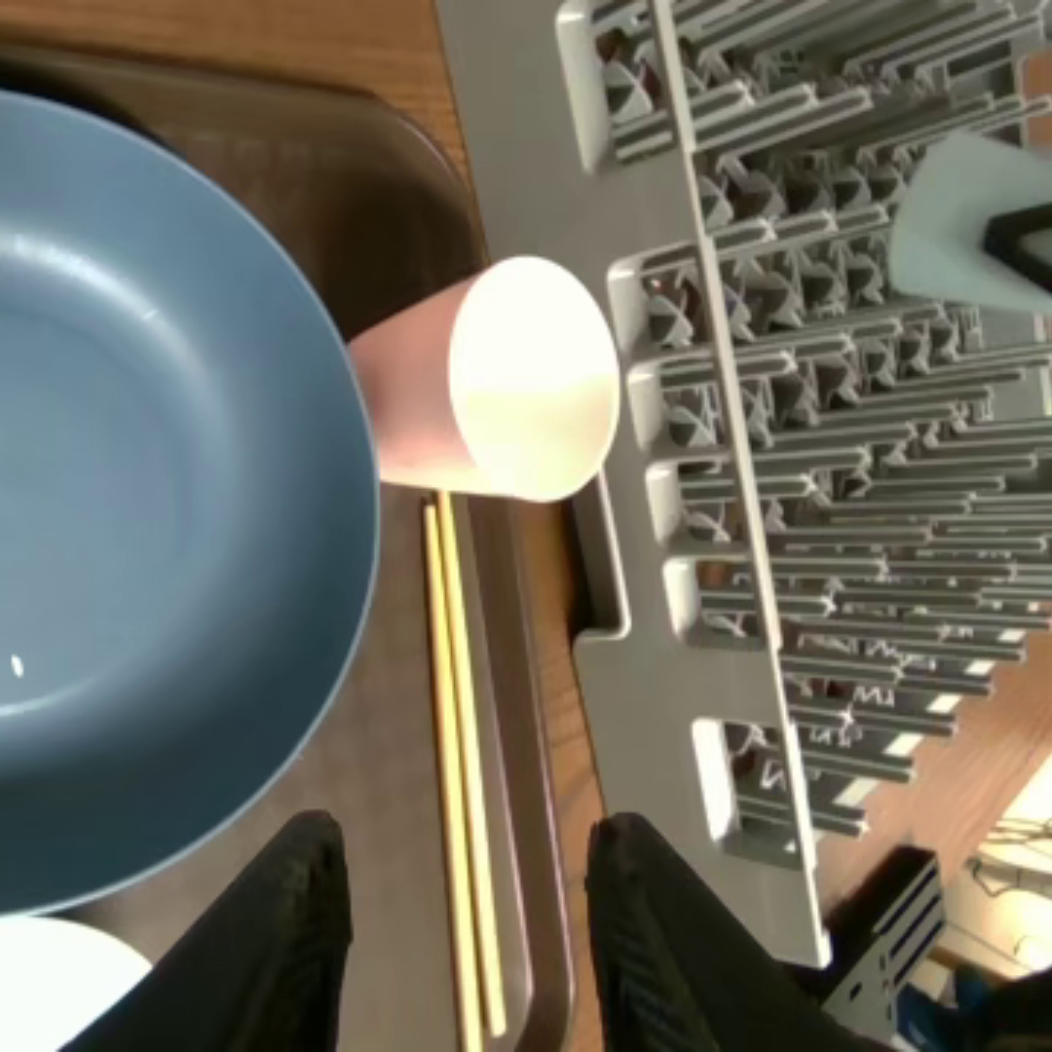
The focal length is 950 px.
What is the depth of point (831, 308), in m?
0.562
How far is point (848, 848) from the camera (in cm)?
60.5
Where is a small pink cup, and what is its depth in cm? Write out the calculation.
Pixel: (489, 363)
Endpoints: (372, 418), (614, 359)
Apparent size = √((614 − 372)² + (418 − 359)²) = 249 px
Real size ≈ 8.4 cm
Depth = focal length × real size / apparent size = 950 × 8.4 / 249 = 32.0 cm
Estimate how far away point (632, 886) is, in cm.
7.7
